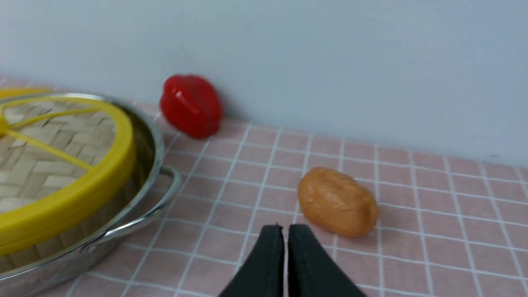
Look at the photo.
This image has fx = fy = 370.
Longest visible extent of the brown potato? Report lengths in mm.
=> Approx. 86 mm.
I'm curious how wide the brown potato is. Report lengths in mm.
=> Approx. 58 mm.
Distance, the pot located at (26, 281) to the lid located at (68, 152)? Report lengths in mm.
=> Approx. 104 mm.
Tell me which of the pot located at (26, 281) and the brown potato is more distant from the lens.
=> The brown potato.
